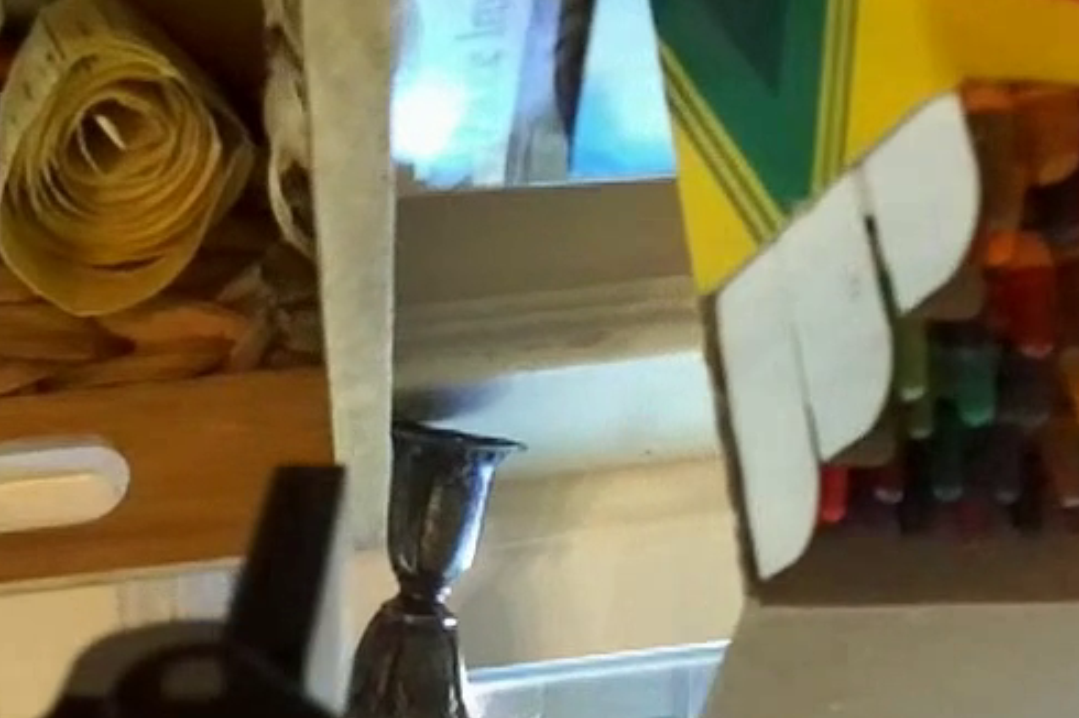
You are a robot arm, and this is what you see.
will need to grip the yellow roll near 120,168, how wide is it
2.2 in
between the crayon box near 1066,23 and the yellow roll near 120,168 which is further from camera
the yellow roll
